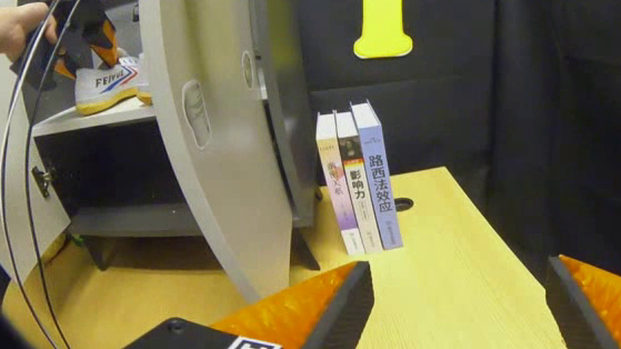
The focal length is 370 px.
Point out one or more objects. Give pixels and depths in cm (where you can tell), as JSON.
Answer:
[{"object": "wooden table", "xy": [454, 321], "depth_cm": 43.0}, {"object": "cabinet", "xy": [76, 143]}, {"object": "shoe", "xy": [110, 87]}]

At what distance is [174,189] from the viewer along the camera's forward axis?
687mm

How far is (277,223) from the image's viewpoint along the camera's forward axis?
1.430 ft

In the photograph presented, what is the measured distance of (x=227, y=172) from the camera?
0.301 m

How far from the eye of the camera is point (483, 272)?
497 mm

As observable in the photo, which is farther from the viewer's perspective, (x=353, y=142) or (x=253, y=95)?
(x=353, y=142)

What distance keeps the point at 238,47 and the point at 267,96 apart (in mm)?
104

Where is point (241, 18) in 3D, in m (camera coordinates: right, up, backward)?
(-0.092, 0.188, -0.367)

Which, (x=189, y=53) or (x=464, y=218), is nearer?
(x=189, y=53)

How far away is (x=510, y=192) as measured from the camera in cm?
94.7

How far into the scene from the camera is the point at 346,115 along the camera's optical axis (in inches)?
24.01

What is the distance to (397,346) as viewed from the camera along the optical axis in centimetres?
42.1

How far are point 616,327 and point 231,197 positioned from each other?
279 mm

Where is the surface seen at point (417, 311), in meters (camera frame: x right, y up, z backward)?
(0.131, -0.230, -0.469)

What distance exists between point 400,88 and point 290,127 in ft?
1.647

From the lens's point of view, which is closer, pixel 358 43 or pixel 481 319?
pixel 481 319

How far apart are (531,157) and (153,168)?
0.974 m

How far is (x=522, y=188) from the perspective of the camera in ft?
2.890
